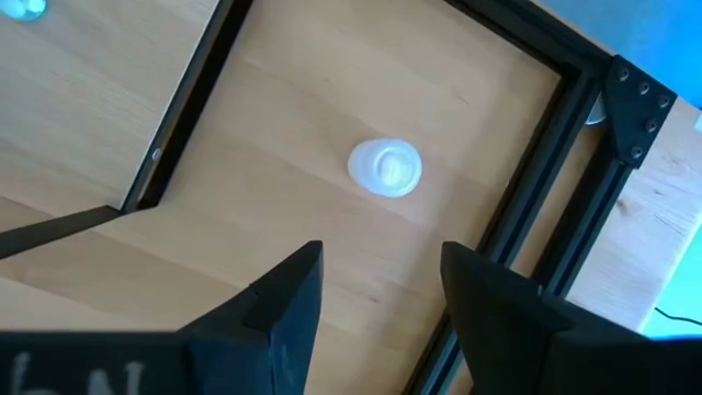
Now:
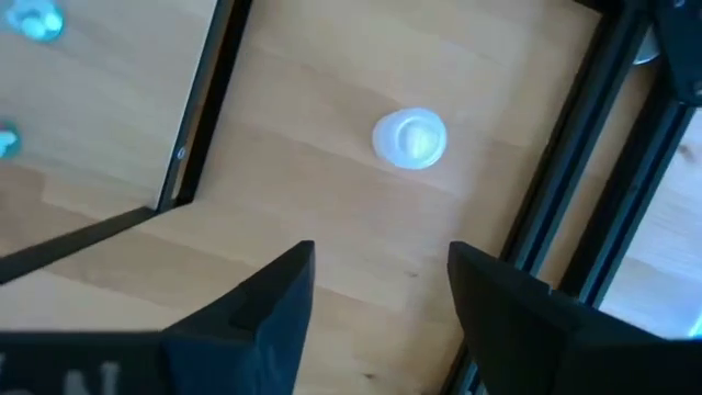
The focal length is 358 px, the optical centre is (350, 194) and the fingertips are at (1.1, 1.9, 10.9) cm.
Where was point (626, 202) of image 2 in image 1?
[572, 246]
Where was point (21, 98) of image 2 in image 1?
out of view
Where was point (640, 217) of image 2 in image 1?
[583, 262]
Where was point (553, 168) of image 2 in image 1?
[511, 209]
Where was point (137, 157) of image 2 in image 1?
[108, 153]
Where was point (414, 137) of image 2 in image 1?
[391, 166]
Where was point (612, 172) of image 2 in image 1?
[562, 217]
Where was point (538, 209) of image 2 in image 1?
[495, 245]
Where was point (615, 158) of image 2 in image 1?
[565, 205]
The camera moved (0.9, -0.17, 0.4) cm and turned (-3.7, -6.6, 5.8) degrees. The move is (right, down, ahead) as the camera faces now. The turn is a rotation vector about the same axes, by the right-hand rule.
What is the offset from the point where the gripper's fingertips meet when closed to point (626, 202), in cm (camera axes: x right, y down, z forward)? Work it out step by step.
In image 1: (572, 246)
Lens distortion: small, but the parallax is too slight for a reliable depth
Depth ≈ 24.2 cm
Right of the camera ≈ 19.0 cm
Down from the camera ≈ 0.5 cm
Offset = (right, down, depth) - fingertips = (19.0, 0.5, 24.2) - (1.1, 1.9, 10.9) = (17.9, -1.4, 13.3) cm
Would closing now pinch that exact spot? no
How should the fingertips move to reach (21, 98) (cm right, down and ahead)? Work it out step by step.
In image 1: out of view, so can't triangulate
Depth ≈ 18.4 cm
Right of the camera ≈ -17.2 cm
Down from the camera ≈ -5.0 cm
Offset = (right, down, depth) - fingertips = (-17.2, -5.0, 18.4) - (1.1, 1.9, 10.9) = (-18.3, -6.9, 7.5) cm
Would closing now pinch that exact spot? no
